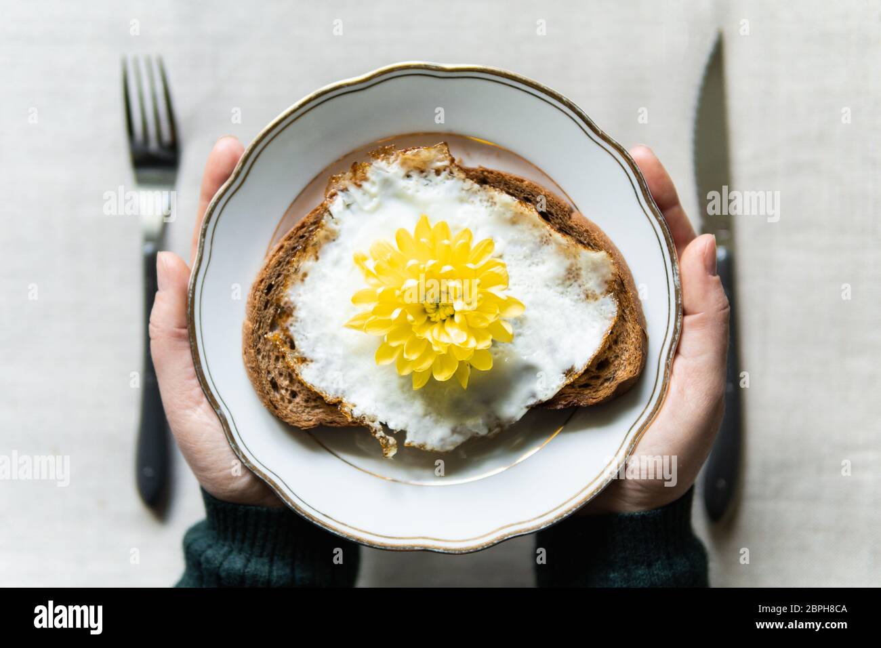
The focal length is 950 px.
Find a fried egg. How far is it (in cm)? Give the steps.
Pixel: (530, 279)
Endpoints: (293, 282), (610, 325)
Size in pixels = √((610 − 293)² + (325 − 282)²) = 320 px
Actual size ≈ 12.3 cm
Distance from the camera = focal length × actual size / size in pixels = 950 × 12.3 / 320 = 36.5 cm
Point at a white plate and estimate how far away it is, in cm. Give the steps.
Pixel: (482, 468)
Endpoints: (422, 62), (432, 549)
Size in pixels = √((432 − 422)² + (549 − 62)²) = 487 px
Actual size ≈ 19.1 cm
Distance from the camera = focal length × actual size / size in pixels = 950 × 19.1 / 487 = 37.3 cm
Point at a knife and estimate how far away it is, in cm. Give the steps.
Pixel: (722, 228)
Endpoints: (718, 37), (722, 516)
Size in pixels = √((722 − 718)² + (516 − 37)²) = 479 px
Actual size ≈ 21.7 cm
Distance from the camera = focal length × actual size / size in pixels = 950 × 21.7 / 479 = 43.0 cm
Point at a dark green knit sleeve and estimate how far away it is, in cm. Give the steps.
Pixel: (263, 550)
Endpoints: (184, 541), (357, 559)
Size in pixels = √((357 − 184)² + (559 − 541)²) = 174 px
Actual size ≈ 7.3 cm
Distance from the camera = focal length × actual size / size in pixels = 950 × 7.3 / 174 = 39.9 cm
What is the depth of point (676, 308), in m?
0.366
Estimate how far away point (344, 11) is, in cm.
42.6
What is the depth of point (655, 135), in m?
0.426
